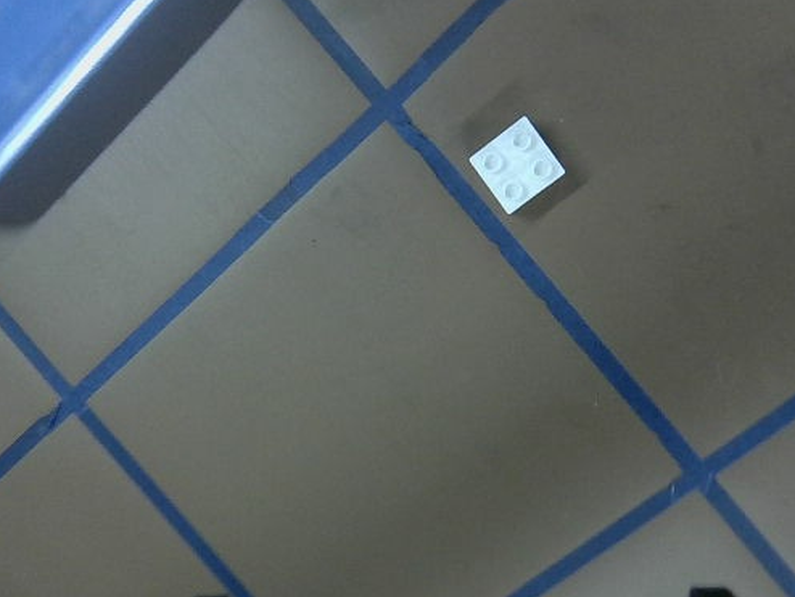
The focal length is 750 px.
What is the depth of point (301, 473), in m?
0.405
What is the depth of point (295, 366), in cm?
39.4
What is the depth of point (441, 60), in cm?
35.4
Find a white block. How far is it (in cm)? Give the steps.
Position in the image: (517, 164)
Endpoints: (488, 186), (545, 144)
Size in pixels = √((545 - 488)² + (186 - 144)²) = 71 px
Physical size ≈ 3.1 cm
Depth = focal length · physical size / size in pixels = 750 · 3.1 / 71 = 32.7 cm
